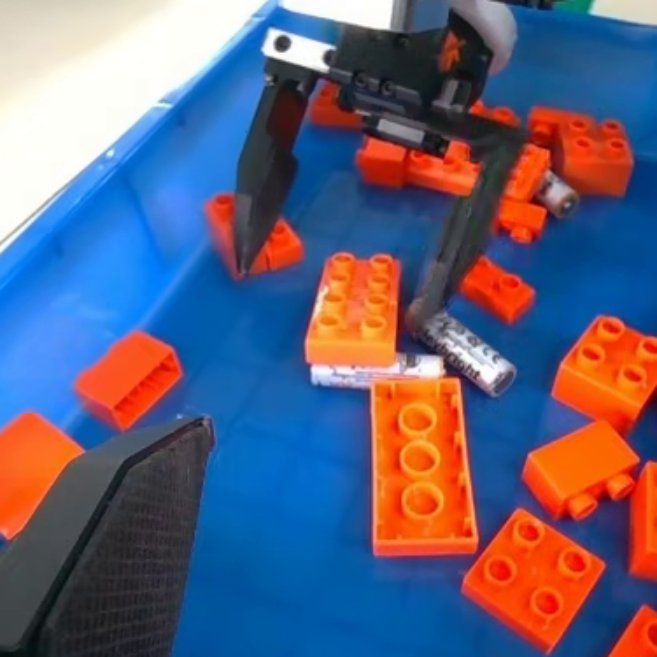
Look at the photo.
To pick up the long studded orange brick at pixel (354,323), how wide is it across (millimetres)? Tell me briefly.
About 28 mm across.
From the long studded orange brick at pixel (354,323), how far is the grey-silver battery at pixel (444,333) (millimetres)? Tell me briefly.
Close to 31 mm.
